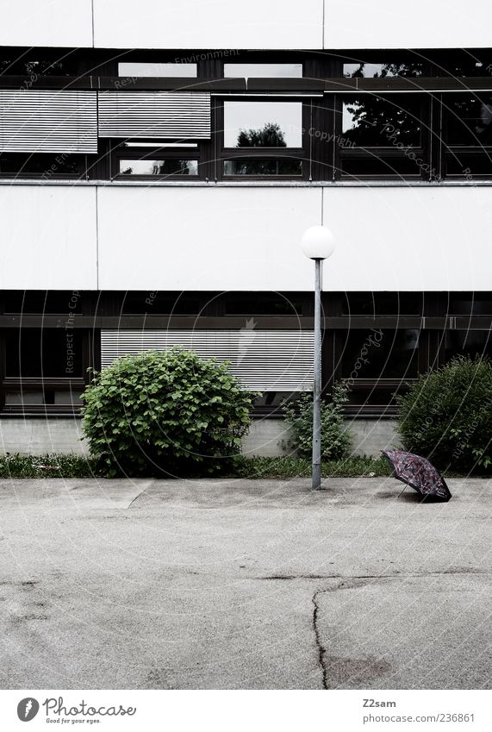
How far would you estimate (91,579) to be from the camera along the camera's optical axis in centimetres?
634

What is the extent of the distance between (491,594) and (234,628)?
205 centimetres

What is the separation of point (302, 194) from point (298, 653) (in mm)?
9396

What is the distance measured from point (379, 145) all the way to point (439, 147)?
3.30 ft

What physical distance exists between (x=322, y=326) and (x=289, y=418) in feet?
5.43

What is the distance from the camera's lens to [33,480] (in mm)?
11219

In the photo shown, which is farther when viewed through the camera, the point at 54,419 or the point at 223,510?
the point at 54,419

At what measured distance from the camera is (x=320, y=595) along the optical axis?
5.90 meters

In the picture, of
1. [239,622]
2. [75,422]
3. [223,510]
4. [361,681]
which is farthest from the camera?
[75,422]

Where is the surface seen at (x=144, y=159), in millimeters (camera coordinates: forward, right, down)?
(13070, -1721, -3487)

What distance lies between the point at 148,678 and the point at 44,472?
765 cm

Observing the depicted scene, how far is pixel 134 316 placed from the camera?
13055mm

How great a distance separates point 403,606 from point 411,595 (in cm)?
27

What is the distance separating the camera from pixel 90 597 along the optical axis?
19.2ft

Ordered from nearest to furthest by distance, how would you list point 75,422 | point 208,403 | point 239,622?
point 239,622 < point 208,403 < point 75,422

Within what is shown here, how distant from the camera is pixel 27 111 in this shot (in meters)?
12.9

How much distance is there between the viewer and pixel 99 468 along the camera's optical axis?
11.5 m

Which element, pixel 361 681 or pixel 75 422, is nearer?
pixel 361 681

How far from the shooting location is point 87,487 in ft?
34.8

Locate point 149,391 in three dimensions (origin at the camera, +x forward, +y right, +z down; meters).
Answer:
(10.94, -1.37, 0.37)

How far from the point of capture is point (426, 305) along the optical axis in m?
13.1

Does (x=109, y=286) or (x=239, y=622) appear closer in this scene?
(x=239, y=622)

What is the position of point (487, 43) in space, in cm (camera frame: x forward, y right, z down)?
(1261, 394, -526)
